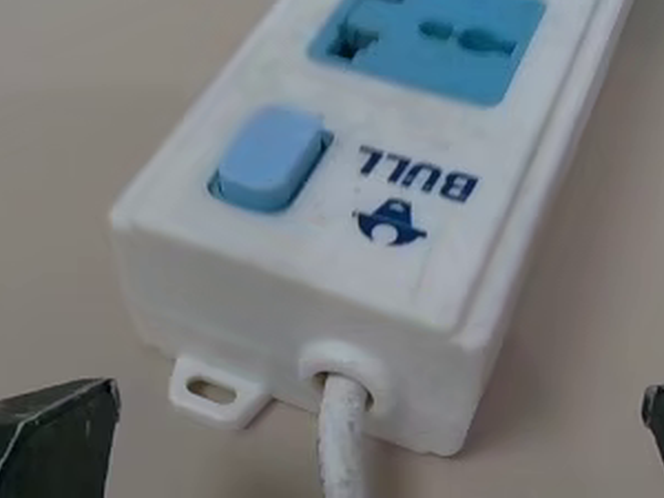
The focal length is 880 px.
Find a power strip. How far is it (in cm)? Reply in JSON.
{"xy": [337, 213], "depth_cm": 13.9}
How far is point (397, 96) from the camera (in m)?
0.156
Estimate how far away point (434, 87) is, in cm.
15.8
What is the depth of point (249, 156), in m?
0.141
